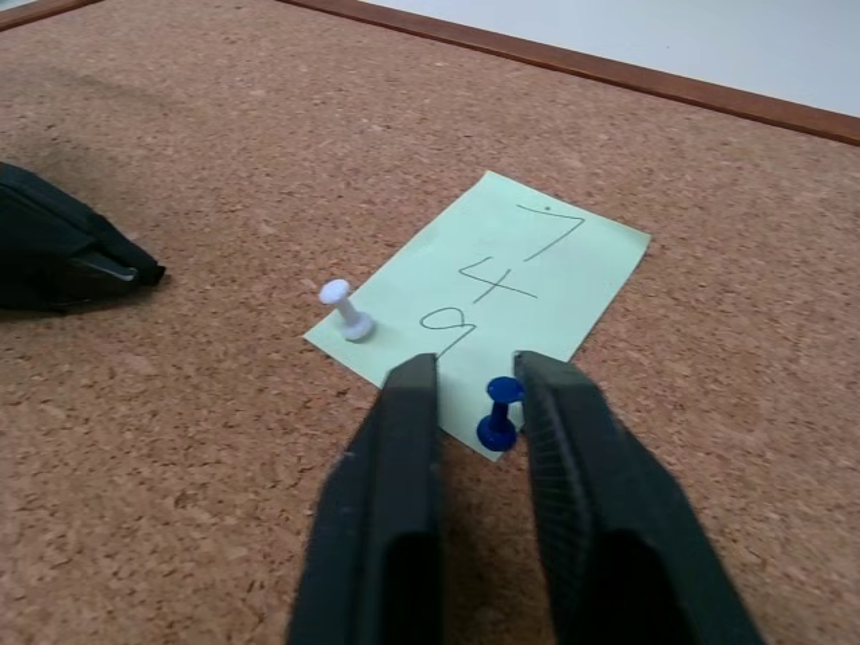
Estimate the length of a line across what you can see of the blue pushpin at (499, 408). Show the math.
True size ≈ 1.4 cm
Edge pixels: (493, 451), (505, 376)
Size in the image = √((505 − 493)² + (451 − 376)²) = 76 px
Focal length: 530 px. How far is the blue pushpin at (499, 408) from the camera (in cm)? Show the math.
Depth = focal length × true size / size in the image = 530 × 1.4 / 76 = 9.8 cm
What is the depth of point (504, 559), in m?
0.085
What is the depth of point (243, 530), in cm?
8.8
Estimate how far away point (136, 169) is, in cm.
16.2
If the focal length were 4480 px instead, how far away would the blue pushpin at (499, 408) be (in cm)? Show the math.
Depth = focal length × true size / size in the image = 4480 × 1.4 / 76 = 82.5 cm
